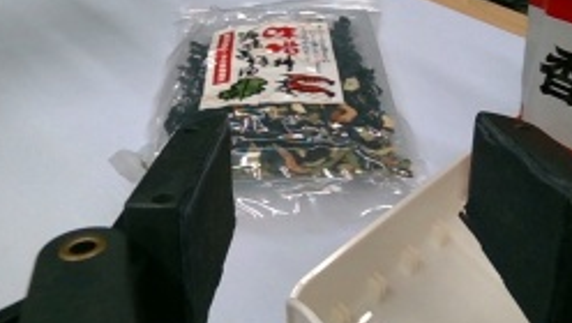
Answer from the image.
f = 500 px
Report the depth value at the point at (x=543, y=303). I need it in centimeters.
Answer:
Approximately 7.7cm.
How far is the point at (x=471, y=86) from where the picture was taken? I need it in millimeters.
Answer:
That's 389mm.
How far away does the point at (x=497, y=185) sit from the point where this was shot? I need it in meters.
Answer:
Roughly 0.089m from the viewpoint.
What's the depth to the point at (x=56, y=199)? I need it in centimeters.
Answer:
Close to 33.0cm.
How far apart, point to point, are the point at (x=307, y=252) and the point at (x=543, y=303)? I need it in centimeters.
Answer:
Around 21.9cm, point to point.
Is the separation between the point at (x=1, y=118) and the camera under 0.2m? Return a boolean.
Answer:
False
